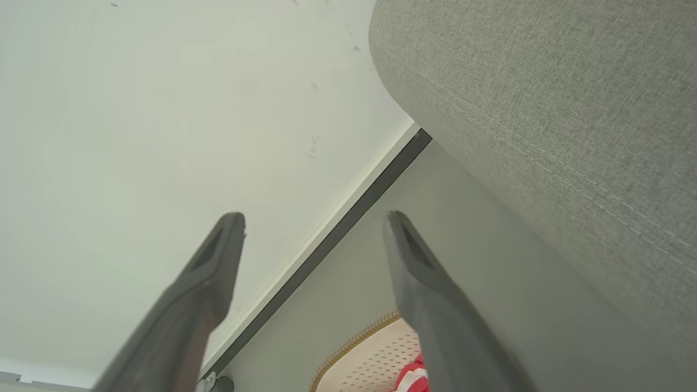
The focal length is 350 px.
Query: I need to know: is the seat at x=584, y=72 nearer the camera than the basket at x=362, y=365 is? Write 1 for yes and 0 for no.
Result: 1
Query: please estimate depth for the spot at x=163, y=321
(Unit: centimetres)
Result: 6.8
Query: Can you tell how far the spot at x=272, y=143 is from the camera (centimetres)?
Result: 66.2
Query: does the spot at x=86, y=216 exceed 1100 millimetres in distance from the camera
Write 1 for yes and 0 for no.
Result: 0
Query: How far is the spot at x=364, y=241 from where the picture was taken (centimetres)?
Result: 78.9
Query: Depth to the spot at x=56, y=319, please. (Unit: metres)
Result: 0.779
